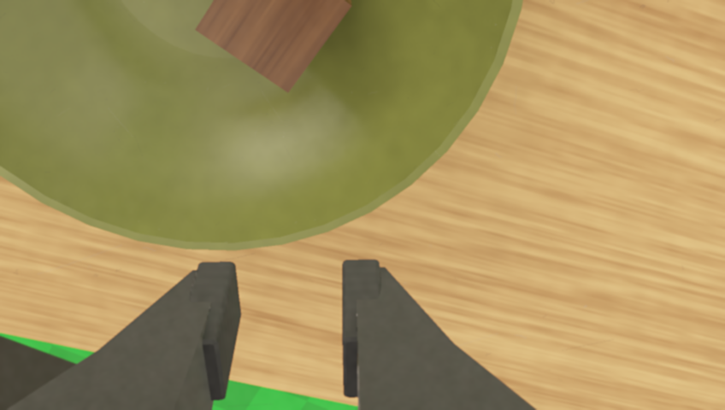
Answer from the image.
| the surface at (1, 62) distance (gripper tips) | 151 millimetres. |
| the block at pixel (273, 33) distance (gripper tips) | 108 millimetres. |
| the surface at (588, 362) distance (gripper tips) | 241 millimetres. |
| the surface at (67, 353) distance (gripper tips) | 228 millimetres. |
